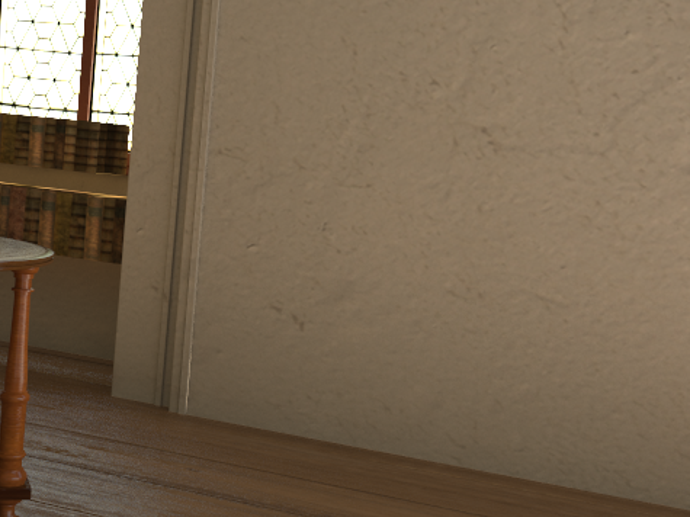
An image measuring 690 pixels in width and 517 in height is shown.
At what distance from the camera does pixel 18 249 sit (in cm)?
417

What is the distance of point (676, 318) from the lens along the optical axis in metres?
5.48

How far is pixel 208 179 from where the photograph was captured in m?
6.50

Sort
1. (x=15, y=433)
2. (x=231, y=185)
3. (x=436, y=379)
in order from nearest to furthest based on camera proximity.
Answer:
(x=15, y=433) < (x=436, y=379) < (x=231, y=185)

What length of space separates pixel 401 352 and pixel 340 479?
793 millimetres

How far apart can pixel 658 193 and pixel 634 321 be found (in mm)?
568

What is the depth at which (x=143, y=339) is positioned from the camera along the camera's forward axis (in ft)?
22.4

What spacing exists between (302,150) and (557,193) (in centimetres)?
130

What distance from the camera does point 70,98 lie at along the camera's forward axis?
808 cm

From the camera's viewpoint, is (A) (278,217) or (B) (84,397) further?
(B) (84,397)

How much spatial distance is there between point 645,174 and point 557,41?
2.37 ft

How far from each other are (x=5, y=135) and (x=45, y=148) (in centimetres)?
29

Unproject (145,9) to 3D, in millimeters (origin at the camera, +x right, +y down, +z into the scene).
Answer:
(-1024, -1287, 6747)

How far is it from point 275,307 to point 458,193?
1108mm

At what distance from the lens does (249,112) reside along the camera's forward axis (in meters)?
6.39

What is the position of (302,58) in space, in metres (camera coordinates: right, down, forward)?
(-0.20, -0.96, 6.25)

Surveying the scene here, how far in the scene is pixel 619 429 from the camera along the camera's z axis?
5.61 m

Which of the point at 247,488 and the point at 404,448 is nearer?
the point at 247,488

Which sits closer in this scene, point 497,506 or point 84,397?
point 497,506

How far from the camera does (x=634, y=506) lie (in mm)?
5479

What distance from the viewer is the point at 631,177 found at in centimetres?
555

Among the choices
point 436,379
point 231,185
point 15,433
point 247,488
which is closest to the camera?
point 15,433

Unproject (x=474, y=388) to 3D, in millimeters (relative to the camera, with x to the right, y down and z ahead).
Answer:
(596, 599, 5909)
